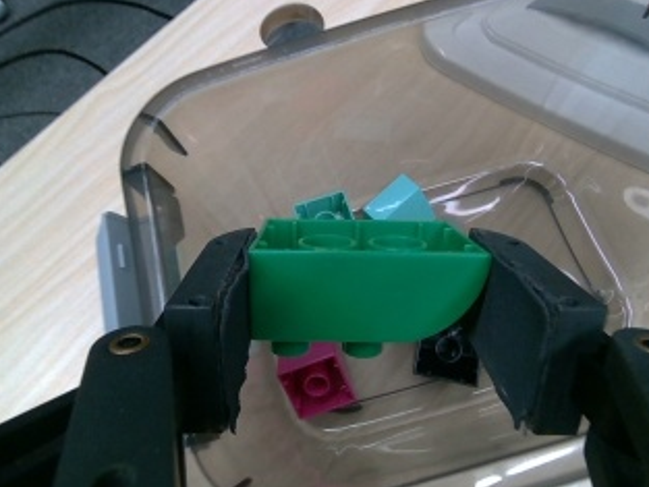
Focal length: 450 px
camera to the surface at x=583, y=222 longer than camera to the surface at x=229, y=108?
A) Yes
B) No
A) Yes
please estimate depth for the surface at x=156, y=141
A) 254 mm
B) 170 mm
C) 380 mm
B) 170 mm
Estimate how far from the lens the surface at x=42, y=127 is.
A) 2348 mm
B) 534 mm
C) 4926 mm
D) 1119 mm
D) 1119 mm
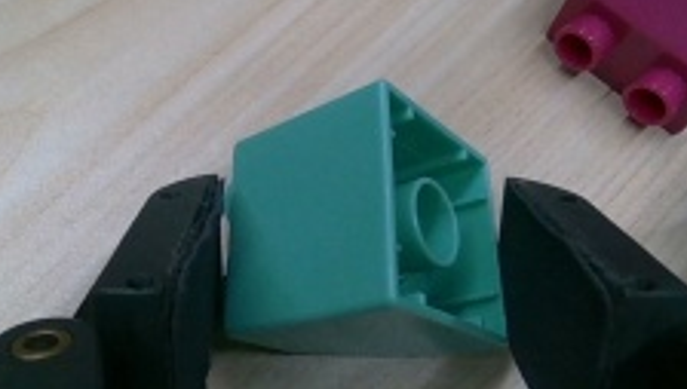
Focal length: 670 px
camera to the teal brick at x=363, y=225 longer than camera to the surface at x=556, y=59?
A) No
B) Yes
A) No
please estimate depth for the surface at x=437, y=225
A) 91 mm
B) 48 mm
A) 91 mm
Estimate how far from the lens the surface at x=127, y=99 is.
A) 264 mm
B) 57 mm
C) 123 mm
C) 123 mm
